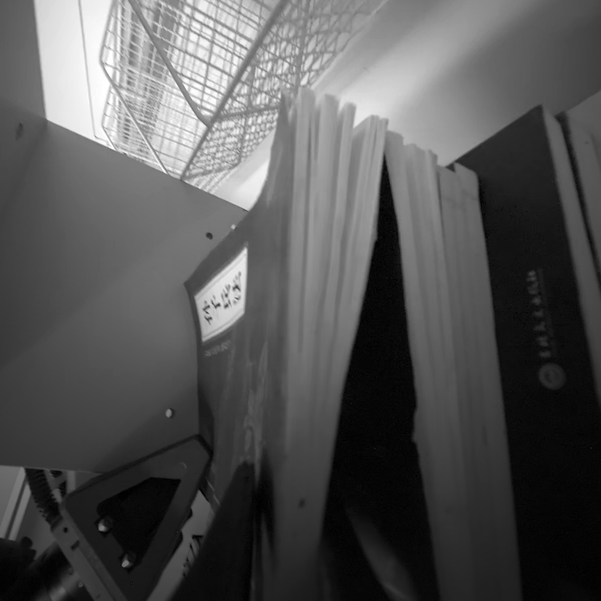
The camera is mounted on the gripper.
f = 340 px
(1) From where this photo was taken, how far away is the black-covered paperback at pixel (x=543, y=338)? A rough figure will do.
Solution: 0.09 m
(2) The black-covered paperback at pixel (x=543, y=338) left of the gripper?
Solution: No
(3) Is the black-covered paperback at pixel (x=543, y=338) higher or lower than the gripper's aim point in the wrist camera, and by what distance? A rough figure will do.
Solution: Up: 0.03 m
